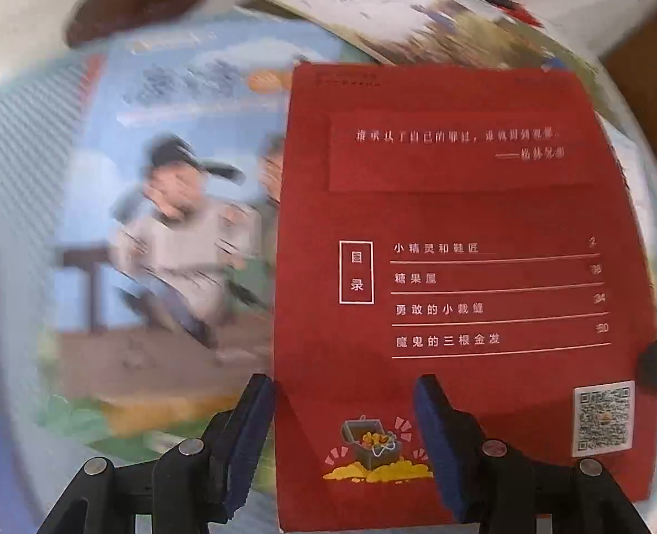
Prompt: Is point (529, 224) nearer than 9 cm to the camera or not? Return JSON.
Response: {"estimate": false}

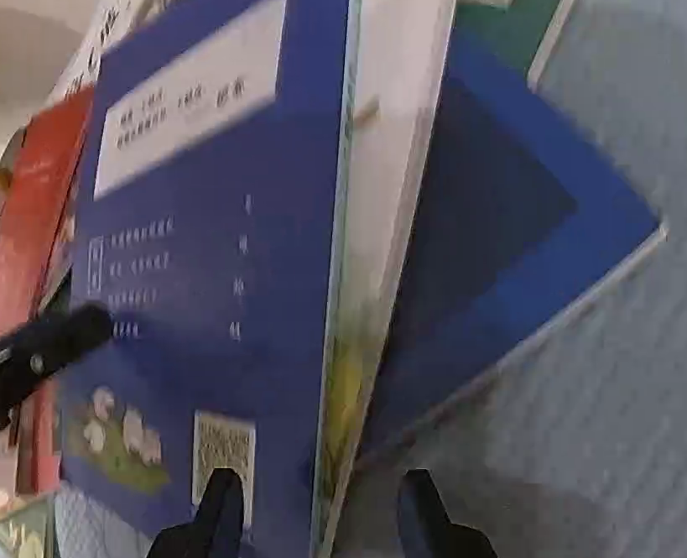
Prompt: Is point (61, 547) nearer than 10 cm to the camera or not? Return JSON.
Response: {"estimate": false}

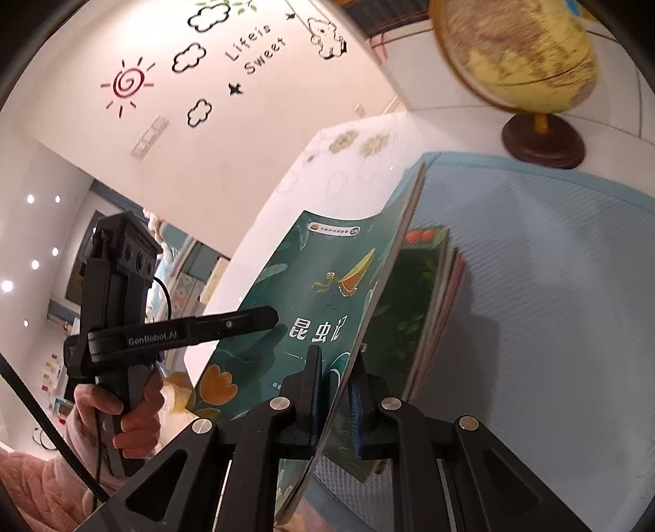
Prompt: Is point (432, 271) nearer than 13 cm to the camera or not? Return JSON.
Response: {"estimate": false}

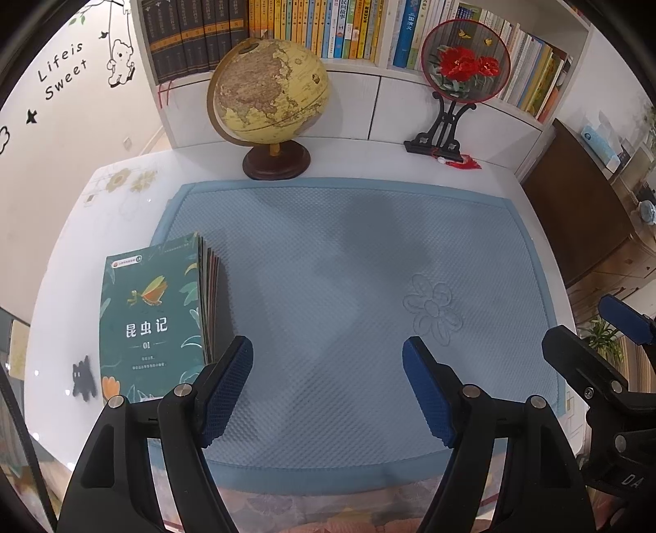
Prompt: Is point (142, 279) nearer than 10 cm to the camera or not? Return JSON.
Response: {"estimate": false}

